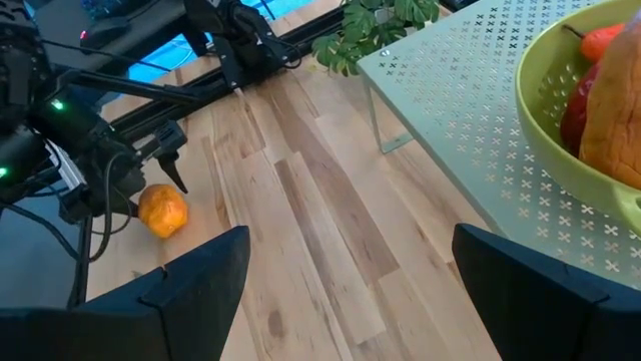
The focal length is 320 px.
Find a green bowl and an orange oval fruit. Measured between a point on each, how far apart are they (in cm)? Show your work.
Green bowl: pixel (553, 65), depth ≈ 20.5 cm
Orange oval fruit: pixel (163, 207), depth ≈ 44.3 cm
Gap across the image ≈ 38.6 cm
Depth gap = 44.3 - 20.5 = 23.8 cm
Distance = √(gap across the image² + depth gap²) = √(38.6² + 23.8²) = 45.3 cm
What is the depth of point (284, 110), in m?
0.56
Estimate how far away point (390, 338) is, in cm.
32.3
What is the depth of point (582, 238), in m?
0.19
